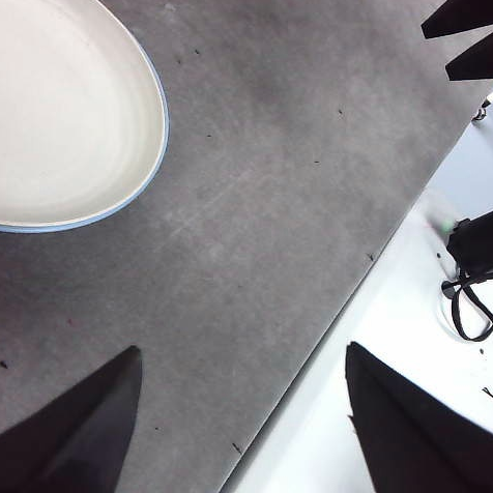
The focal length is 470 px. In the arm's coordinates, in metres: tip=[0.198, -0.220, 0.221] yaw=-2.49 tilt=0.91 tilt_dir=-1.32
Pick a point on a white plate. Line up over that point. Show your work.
White plate: at (38, 120)
Spot straight below the gripper: (100, 426)
Gap right in the picture ≈ -0.069 m
Gap up in the picture ≈ 0.187 m
Picture right, in the arm's axes = (cos(yaw), sin(yaw)) = (cos(-2.49), sin(-2.49)) = (-0.795, -0.606)
Picture up, in the arm's axes = (-sin(yaw), cos(yaw)) = (0.606, -0.795)
Move = gap right × picture right + gap up × picture up = -0.069 × (-0.795, -0.606) + 0.187 × (0.606, -0.795) = (0.168, -0.107) m
Target = tip + move = (0.198, -0.220) + (0.168, -0.107) = (0.366, -0.327) m
Length of the move = √(0.168² + (-0.107)²) = 0.199 m
Already lined up (within 0.02 m)? 0.199 ≥ 0.02, so no
